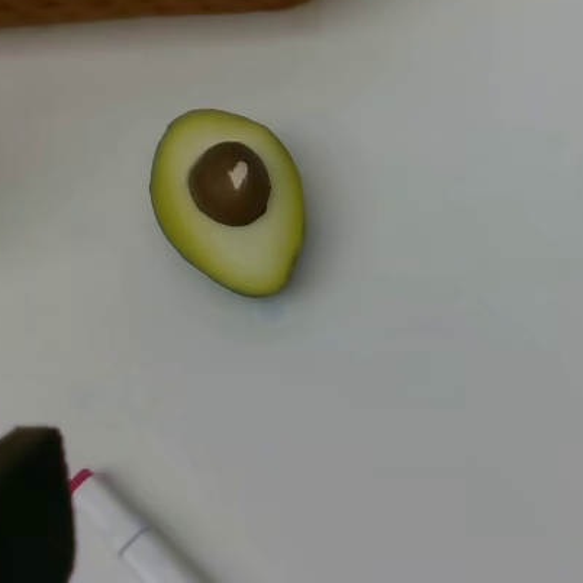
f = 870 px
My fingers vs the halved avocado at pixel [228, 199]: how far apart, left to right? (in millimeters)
64 mm left, roughly.
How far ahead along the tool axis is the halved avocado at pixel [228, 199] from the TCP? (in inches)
9.9 in ahead.
